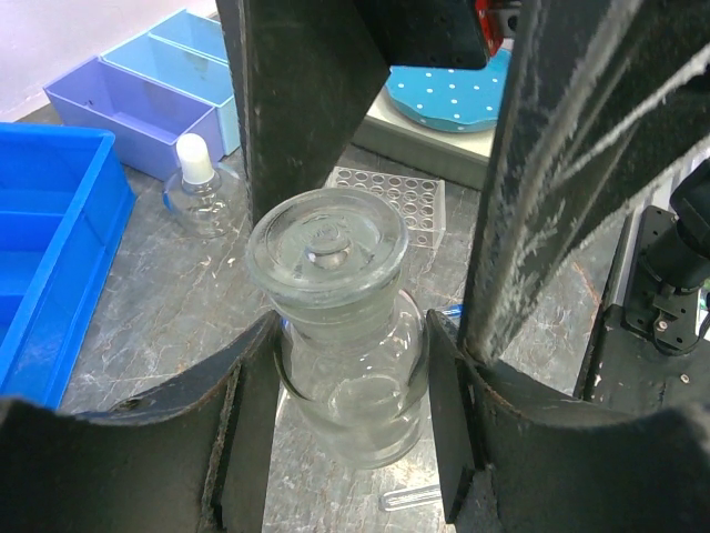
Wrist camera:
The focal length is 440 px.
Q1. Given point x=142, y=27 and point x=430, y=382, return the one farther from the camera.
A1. Point x=142, y=27

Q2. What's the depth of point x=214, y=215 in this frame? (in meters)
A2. 0.448 m

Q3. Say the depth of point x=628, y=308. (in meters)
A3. 0.451 m

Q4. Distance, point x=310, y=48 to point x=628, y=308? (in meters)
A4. 0.451 m

